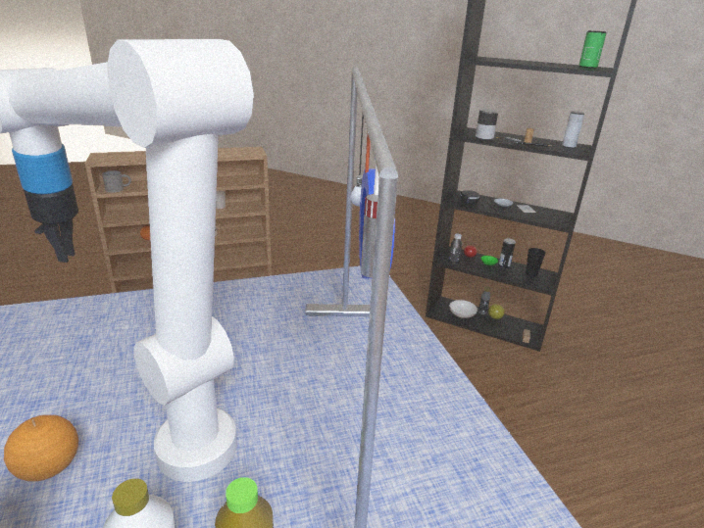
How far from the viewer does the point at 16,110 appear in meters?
0.644

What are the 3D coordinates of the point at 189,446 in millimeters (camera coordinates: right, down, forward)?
(-210, 237, 638)

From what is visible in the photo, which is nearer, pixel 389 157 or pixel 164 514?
pixel 389 157

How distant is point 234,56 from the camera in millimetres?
411

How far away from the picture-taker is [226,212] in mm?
2372

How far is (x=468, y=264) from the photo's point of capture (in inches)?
89.10

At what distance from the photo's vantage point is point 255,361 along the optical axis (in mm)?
859

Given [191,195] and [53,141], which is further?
[53,141]

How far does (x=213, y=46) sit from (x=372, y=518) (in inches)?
21.77

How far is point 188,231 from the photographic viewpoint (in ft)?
1.535

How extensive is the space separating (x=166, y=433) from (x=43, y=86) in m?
0.456

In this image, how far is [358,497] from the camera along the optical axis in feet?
1.413

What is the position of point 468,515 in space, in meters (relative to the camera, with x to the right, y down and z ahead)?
(0.146, 0.316, 0.615)

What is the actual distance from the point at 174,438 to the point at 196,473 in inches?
2.12

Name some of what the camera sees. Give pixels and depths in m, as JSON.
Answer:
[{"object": "bottle", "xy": [244, 520], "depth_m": 0.473}]

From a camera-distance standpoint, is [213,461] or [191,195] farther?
[213,461]

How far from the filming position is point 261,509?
1.596 ft

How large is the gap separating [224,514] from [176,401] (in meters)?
0.170
